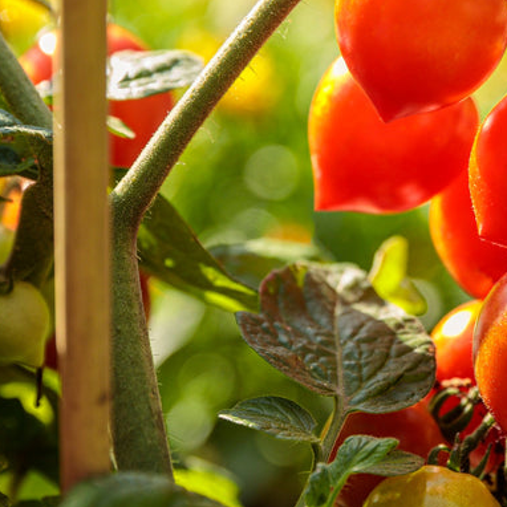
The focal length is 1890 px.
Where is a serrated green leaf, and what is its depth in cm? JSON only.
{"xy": [340, 337], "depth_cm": 38.8}
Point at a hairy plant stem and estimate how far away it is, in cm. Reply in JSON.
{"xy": [167, 153], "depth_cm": 35.2}
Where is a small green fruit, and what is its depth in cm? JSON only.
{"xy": [11, 325], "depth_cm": 36.8}
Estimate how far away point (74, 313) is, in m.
0.305
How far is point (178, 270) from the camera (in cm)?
41.5
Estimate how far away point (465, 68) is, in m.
0.350
